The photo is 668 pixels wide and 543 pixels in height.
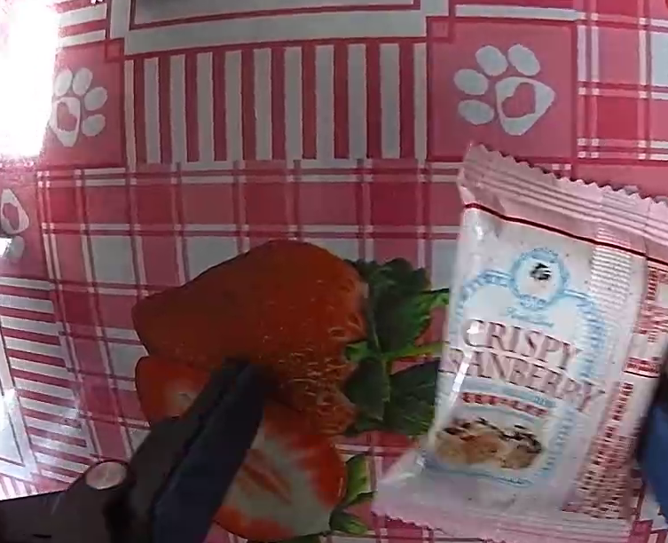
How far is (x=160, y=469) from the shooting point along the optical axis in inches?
3.14

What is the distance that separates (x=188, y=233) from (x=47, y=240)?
49 millimetres

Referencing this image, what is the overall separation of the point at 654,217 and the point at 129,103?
0.13 metres

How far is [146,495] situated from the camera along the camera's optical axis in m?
0.07

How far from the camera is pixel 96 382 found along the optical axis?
6.09 inches

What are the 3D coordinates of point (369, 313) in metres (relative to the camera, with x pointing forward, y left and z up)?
(0.133, -0.008, -0.010)

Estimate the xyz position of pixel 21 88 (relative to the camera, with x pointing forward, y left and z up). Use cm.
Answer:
(13.5, 9.4, 4.9)

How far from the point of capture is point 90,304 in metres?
0.15

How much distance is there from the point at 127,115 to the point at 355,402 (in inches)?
3.72

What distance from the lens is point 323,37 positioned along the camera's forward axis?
11.7 cm

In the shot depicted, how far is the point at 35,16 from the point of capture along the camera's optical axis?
0.13 m

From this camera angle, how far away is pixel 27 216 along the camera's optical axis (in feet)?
0.48

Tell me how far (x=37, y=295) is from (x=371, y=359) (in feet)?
0.34

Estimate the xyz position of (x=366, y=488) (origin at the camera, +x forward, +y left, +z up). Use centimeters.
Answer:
(14.7, -0.7, -6.2)

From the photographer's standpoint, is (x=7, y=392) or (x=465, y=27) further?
(x=7, y=392)

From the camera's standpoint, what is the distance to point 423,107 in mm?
118

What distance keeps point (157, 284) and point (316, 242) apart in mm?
46

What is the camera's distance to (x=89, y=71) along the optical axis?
130 millimetres

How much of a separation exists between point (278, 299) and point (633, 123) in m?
0.10

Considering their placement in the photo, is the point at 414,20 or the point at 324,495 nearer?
the point at 414,20
